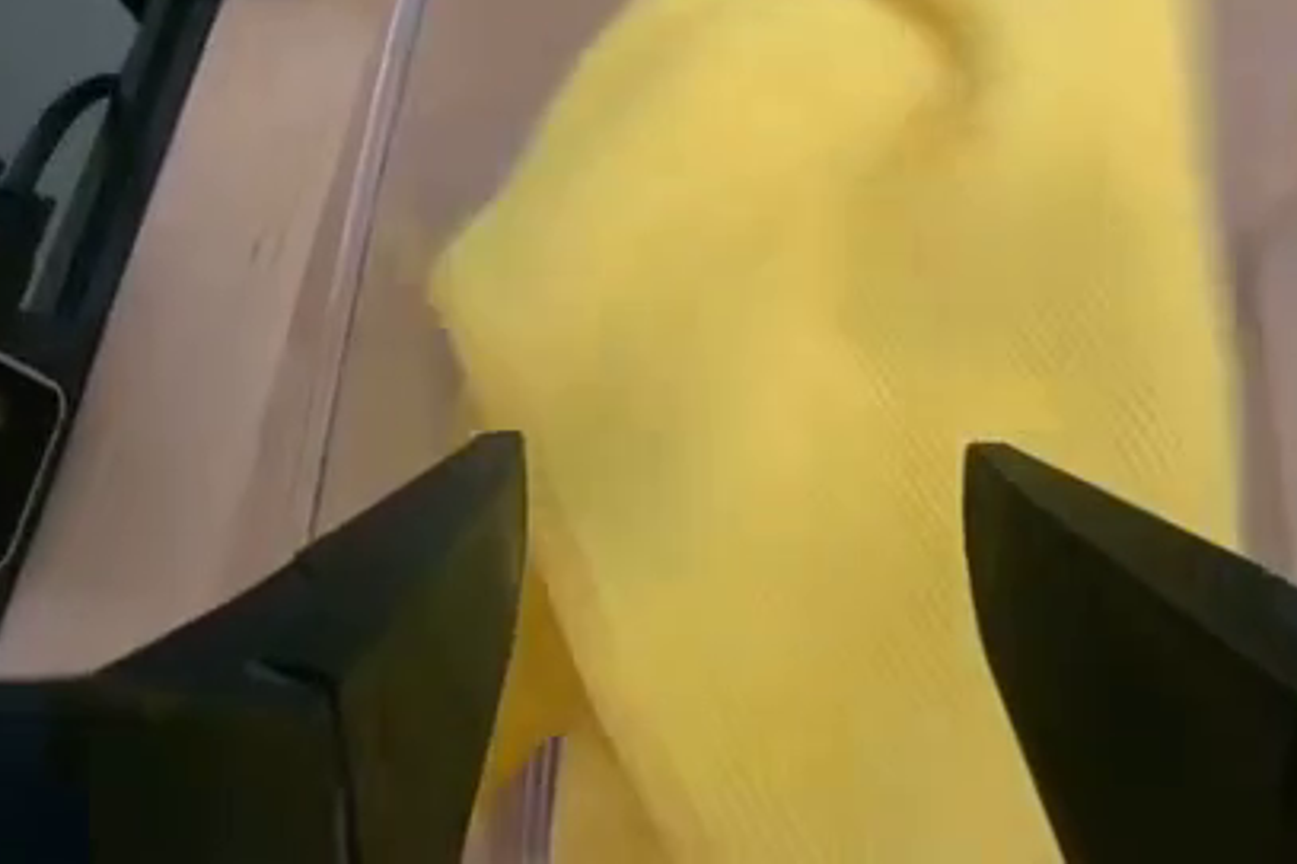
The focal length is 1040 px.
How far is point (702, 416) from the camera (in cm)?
15.9
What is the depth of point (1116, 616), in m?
0.076
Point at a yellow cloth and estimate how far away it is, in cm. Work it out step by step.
Pixel: (836, 256)
Opposite edges: (480, 417), (1229, 351)
Size in the image = sqrt((1229 - 480)**2 + (417 - 351)**2) = 752 px
Actual size ~ 11.6 cm
Distance = focal length * actual size / size in the image = 1040 * 11.6 / 752 = 16.0 cm
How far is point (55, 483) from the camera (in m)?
0.230
